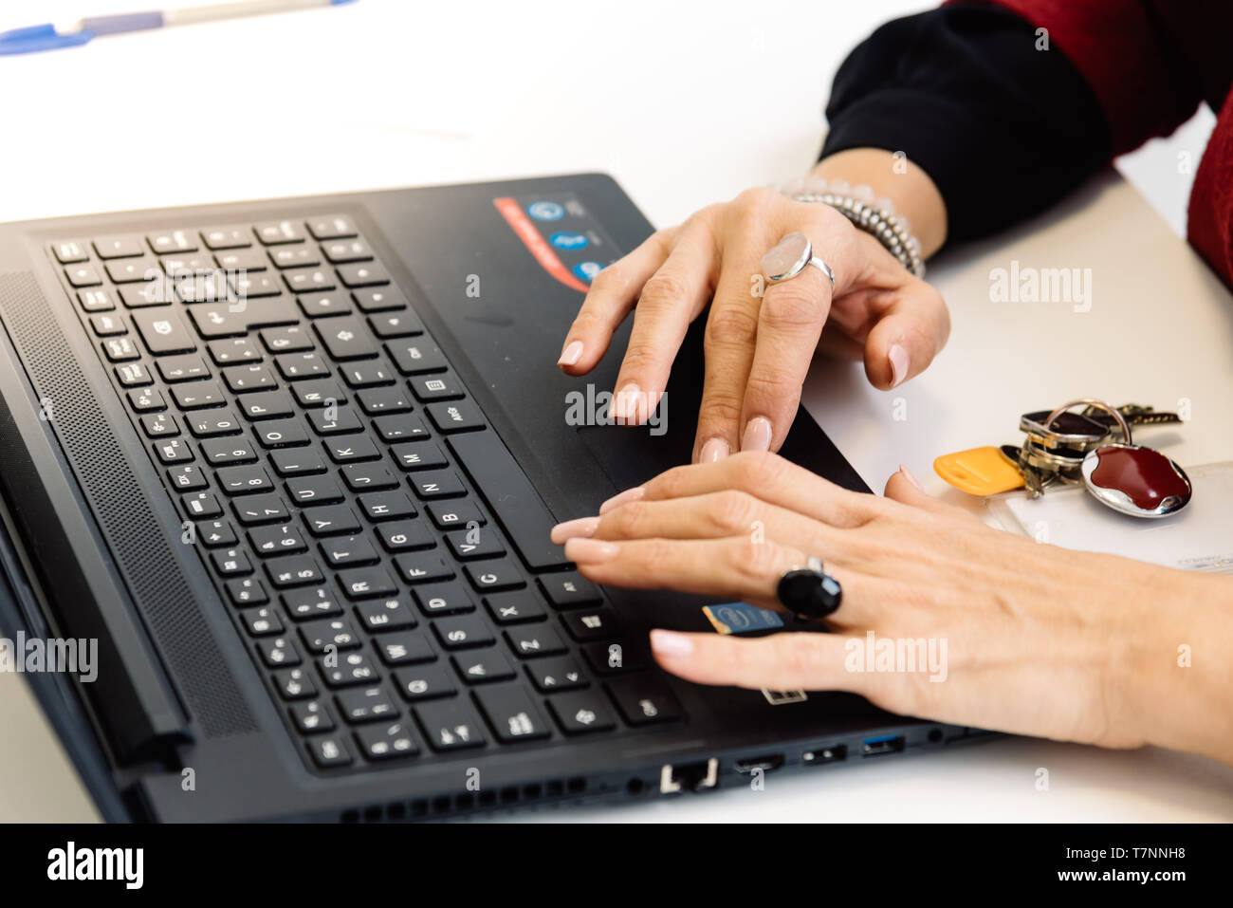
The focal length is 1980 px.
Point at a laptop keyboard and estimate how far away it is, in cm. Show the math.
Location: (354, 496)
Endpoints: (137, 234), (546, 738)
Size in the image = √((546 − 137)² + (738 − 234)²) = 649 px
True size ≈ 25.1 cm
Distance from the camera = focal length × true size ÷ size in the image = 1980 × 25.1 ÷ 649 = 76.6 cm
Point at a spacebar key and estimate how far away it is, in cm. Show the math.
Location: (509, 496)
Endpoints: (467, 432), (556, 566)
Size in the image = √((556 − 467)² + (566 − 432)²) = 161 px
True size ≈ 6.4 cm
Distance from the camera = focal length × true size ÷ size in the image = 1980 × 6.4 ÷ 161 = 78.7 cm
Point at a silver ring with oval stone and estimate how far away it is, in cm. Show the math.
Location: (793, 259)
Endpoints: (763, 258), (830, 267)
Size in the image = √((830 − 763)² + (267 − 258)²) = 68 px
True size ≈ 3.0 cm
Distance from the camera = focal length × true size ÷ size in the image = 1980 × 3.0 ÷ 68 = 87.4 cm
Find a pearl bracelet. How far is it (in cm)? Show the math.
Location: (863, 214)
Endpoints: (793, 180), (924, 262)
Size in the image = √((924 − 793)² + (262 − 180)²) = 155 px
True size ≈ 7.4 cm
Distance from the camera = focal length × true size ÷ size in the image = 1980 × 7.4 ÷ 155 = 94.5 cm
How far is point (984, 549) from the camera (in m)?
0.745
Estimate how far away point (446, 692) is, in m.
0.690
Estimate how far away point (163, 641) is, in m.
0.705
